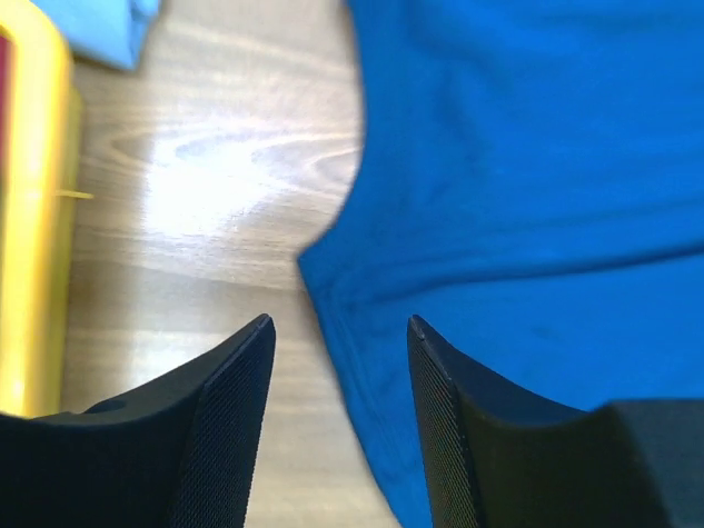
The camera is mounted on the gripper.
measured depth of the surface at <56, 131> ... 15.1cm
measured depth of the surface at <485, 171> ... 24.0cm
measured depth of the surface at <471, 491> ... 6.3cm
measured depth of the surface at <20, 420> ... 4.1cm
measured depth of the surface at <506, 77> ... 23.7cm
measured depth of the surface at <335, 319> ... 23.4cm
